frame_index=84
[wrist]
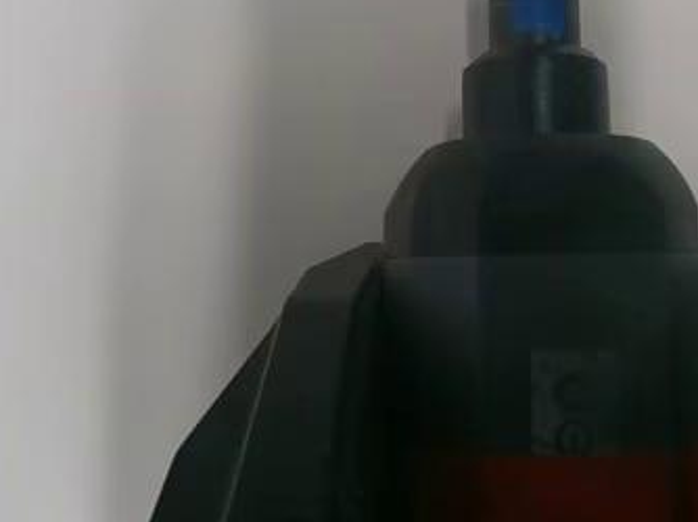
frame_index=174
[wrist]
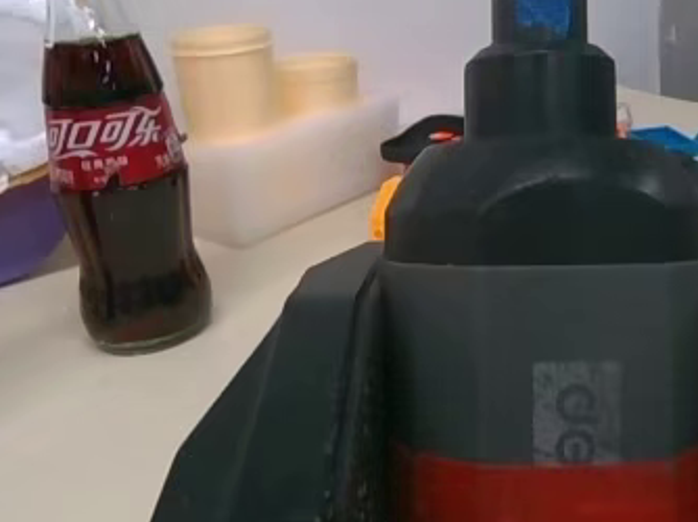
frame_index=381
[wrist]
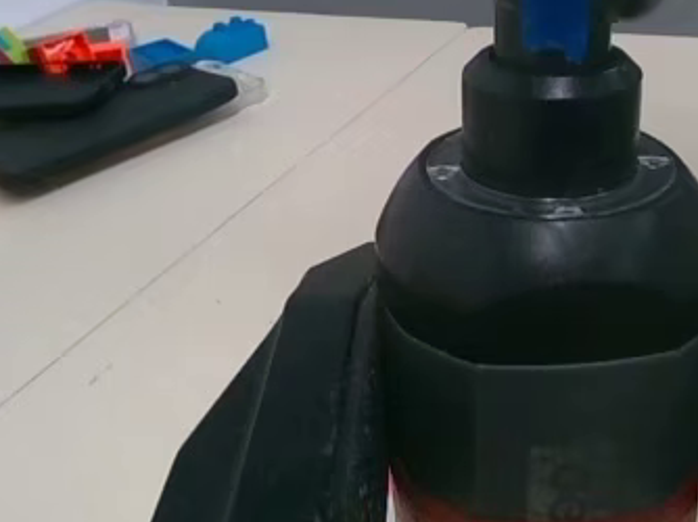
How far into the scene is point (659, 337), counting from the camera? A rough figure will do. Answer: It's roughly 7cm from the lens.
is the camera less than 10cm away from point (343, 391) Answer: Yep.
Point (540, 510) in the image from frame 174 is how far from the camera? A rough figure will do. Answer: 8cm, roughly.
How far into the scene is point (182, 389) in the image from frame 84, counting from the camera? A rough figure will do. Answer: Point (182, 389) in the image from frame 84 sits about 11cm away.
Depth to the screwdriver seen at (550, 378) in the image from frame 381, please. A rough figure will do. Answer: That's 7cm.
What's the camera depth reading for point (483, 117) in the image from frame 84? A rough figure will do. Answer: Approximately 9cm.
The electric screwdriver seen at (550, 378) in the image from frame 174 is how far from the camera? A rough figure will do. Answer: 7cm, roughly.
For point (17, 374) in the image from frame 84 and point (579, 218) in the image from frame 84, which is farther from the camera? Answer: Point (17, 374) in the image from frame 84, it's more distant.
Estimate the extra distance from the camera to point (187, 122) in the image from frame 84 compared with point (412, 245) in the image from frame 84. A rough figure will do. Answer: The gap is 3cm.
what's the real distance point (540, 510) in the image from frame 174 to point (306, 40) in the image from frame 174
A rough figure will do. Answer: The distance is about 56cm.
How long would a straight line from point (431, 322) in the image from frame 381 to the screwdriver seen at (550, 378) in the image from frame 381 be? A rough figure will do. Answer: About 1cm.
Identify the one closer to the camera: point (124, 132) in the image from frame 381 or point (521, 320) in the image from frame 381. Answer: Point (521, 320) in the image from frame 381 is nearer.
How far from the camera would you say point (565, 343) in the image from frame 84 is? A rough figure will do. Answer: That's 8cm.
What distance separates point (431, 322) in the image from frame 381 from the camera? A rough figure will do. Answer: 7cm or so.
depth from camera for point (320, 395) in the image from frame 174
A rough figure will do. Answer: It's about 7cm away.
